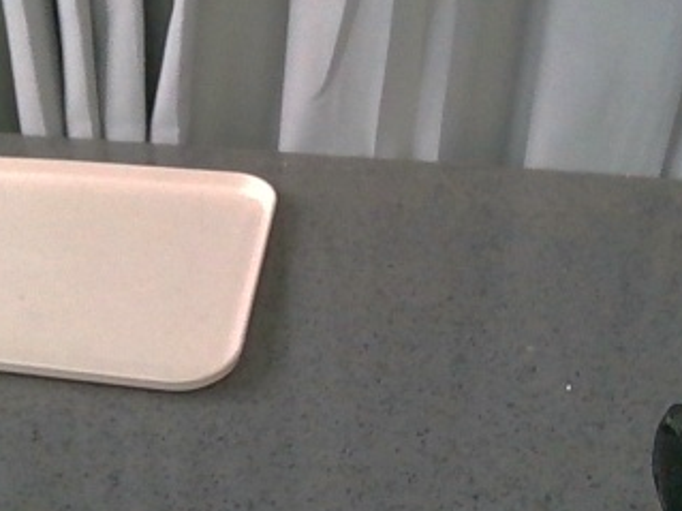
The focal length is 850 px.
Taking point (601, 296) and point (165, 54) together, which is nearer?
point (601, 296)

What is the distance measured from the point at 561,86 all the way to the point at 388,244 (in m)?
0.178

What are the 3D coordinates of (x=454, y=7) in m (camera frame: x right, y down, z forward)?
(0.078, -0.173, 0.602)

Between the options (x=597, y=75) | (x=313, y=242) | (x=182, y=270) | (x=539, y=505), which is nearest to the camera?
(x=539, y=505)

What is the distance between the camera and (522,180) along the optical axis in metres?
0.666

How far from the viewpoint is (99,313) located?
1.623 ft

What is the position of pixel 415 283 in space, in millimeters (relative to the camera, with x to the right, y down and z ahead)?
(45, 17, 543)

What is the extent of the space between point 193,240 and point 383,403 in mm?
190

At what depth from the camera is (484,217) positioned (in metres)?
0.620

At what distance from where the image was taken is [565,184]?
66.7 centimetres

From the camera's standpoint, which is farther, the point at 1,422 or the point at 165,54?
the point at 165,54

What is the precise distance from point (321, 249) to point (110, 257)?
0.458 feet

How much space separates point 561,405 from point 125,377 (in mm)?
227

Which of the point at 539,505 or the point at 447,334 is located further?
the point at 447,334

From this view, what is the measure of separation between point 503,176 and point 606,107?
8.8cm

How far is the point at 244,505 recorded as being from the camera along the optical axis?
1.261 feet

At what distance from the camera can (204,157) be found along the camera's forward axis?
2.209ft

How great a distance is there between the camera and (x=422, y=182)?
65.5 centimetres

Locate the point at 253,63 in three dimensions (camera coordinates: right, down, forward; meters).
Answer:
(-0.069, -0.151, 0.660)

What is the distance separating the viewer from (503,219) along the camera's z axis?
61.8cm

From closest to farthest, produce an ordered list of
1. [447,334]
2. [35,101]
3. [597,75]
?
[447,334] < [597,75] < [35,101]

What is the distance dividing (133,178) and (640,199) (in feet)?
1.225

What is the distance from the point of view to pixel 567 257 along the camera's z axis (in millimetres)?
579
